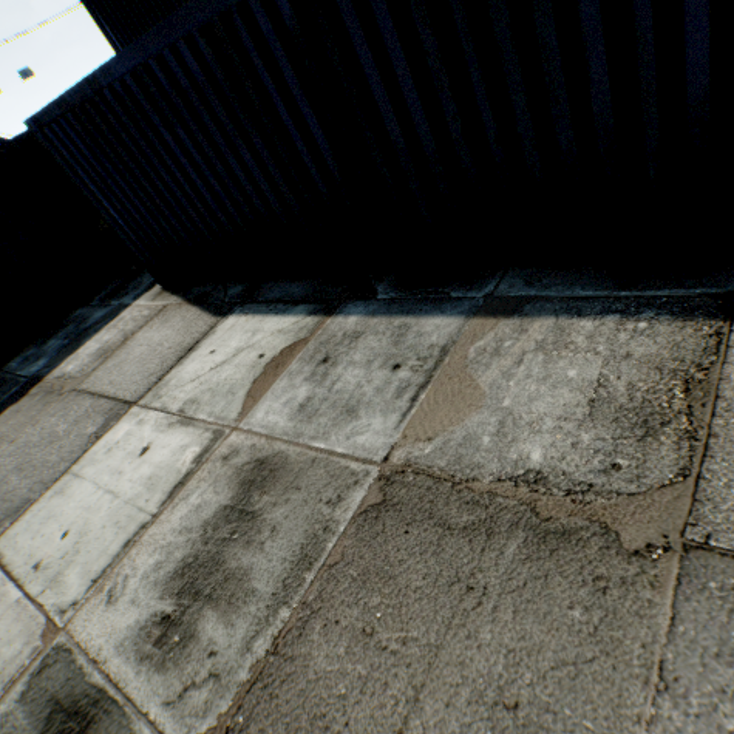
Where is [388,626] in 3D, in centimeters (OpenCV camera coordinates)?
(13, 147, 270)

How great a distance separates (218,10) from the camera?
479 cm

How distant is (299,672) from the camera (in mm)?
2735

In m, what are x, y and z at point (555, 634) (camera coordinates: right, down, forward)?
(0.92, 1.31, 2.29)

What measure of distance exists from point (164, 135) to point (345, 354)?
3869mm

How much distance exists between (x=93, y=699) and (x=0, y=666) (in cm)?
121

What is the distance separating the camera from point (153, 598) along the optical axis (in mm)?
3680

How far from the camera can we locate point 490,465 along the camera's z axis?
3.20 meters

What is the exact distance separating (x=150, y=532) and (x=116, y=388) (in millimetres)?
3254

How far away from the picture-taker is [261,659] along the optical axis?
9.54ft

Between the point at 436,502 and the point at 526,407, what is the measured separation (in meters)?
0.95

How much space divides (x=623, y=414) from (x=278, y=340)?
393 cm

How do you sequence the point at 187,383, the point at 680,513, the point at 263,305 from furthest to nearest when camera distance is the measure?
1. the point at 263,305
2. the point at 187,383
3. the point at 680,513

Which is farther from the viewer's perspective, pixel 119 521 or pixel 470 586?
pixel 119 521

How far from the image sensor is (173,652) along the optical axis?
3.23 metres

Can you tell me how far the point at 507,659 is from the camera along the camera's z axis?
2302 mm

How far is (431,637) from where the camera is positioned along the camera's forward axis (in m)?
2.54

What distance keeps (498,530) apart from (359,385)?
6.71 ft

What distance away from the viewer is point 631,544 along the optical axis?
2.43 metres

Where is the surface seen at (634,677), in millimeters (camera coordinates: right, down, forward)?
(1172, 1365, 2019)

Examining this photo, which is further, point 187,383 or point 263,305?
point 263,305

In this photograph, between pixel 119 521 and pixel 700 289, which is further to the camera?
pixel 119 521

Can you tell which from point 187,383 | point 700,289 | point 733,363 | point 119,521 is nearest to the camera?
point 733,363
